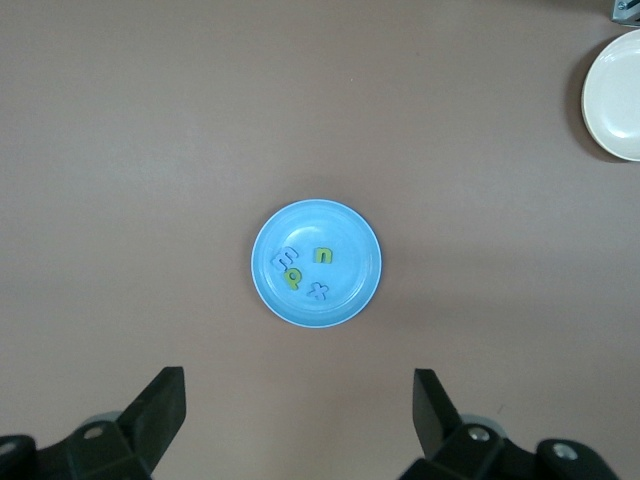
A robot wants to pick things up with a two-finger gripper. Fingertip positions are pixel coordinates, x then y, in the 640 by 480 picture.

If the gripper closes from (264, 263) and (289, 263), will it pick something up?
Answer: No

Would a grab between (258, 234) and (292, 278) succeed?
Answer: No

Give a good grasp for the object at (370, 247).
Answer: [[249, 277], [305, 265]]

